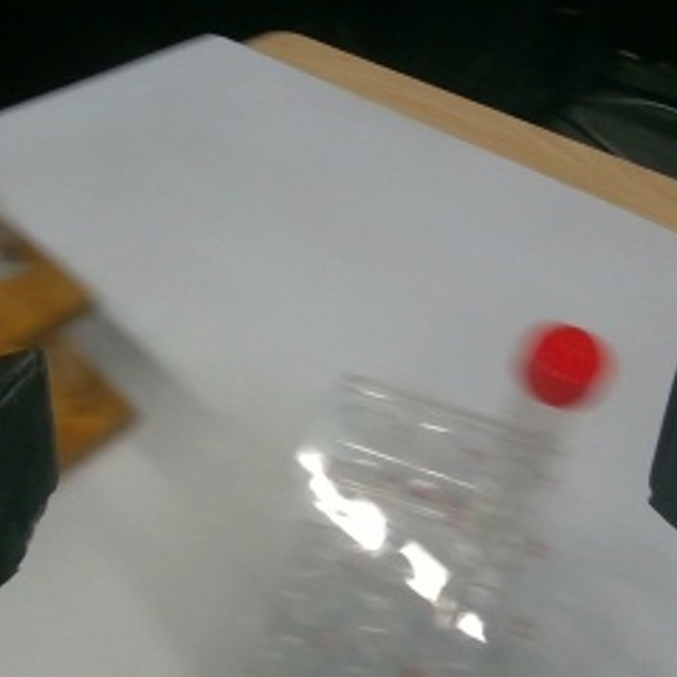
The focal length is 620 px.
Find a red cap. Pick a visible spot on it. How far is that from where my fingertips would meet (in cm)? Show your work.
Where the fingertips would meet: at (338, 373), depth ≈ 11.2 cm
Red cap: at (565, 356), depth ≈ 15.5 cm
Forward = object depth - fingertip depth = 15.5 - 11.2 = 4.3 cm
Right of the fingertips ≈ 6.1 cm
Down from the fingertips ≈ -0.2 cm
Total distance = √(forward² + right² + down²) = √(4.3² + 6.1² + (-0.2)²) = 7.5 cm
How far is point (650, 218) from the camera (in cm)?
43.3
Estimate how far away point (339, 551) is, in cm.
25.2
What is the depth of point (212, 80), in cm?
56.3
